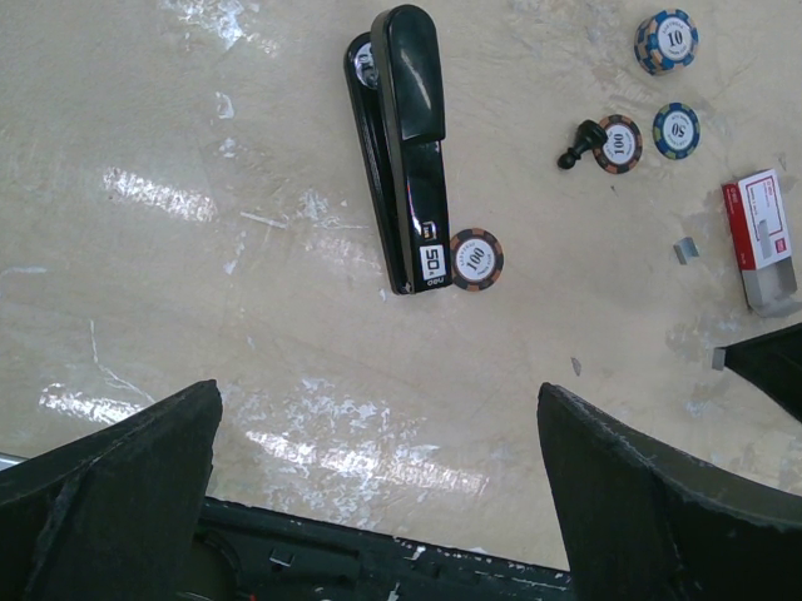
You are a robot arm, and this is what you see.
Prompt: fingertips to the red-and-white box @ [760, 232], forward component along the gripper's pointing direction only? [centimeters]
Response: The red-and-white box @ [760, 232]: 22.1cm.

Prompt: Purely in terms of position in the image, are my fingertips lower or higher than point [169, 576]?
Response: In the image, the fingertips appear higher than point [169, 576].

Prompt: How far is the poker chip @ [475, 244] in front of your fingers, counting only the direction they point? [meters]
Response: Close to 0.175m.

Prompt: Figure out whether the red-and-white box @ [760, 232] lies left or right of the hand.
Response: I'd say right.

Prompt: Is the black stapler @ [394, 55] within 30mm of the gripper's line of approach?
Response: Yes.

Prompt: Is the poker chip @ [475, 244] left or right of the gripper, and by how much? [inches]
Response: Best guess: 2.0in right.

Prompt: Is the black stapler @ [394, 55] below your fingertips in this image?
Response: No.

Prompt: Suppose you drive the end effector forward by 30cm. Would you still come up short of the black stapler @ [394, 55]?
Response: No.

